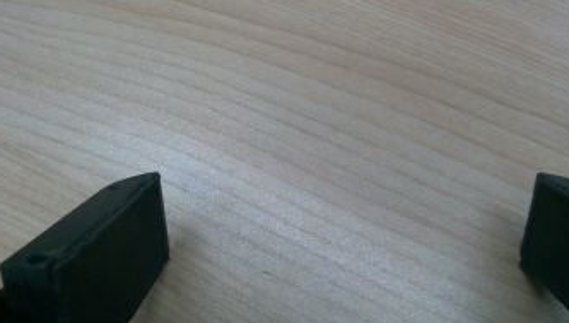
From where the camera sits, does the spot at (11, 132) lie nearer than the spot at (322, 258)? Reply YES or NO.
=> NO
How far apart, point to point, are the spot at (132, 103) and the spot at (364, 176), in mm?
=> 78 mm
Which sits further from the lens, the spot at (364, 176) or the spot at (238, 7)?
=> The spot at (238, 7)
